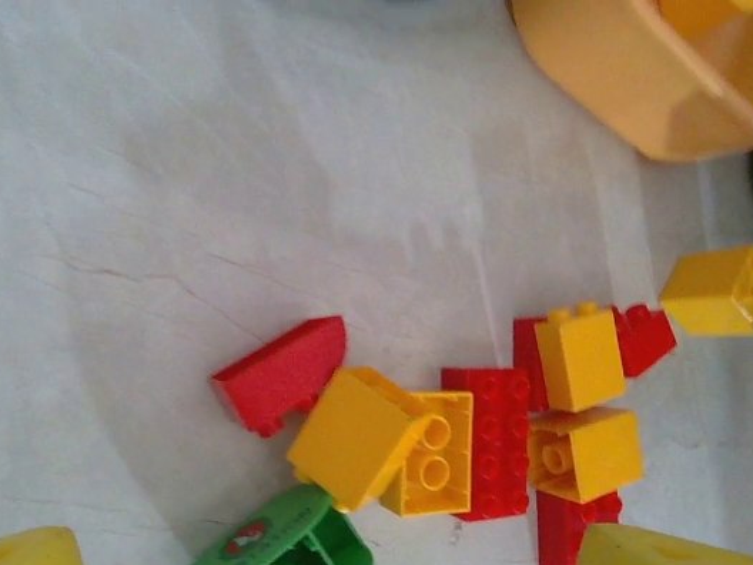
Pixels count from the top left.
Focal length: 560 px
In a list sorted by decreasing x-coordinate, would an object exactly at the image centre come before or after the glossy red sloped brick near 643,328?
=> after
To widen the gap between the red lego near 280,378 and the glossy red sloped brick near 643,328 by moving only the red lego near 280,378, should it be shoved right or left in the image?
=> left
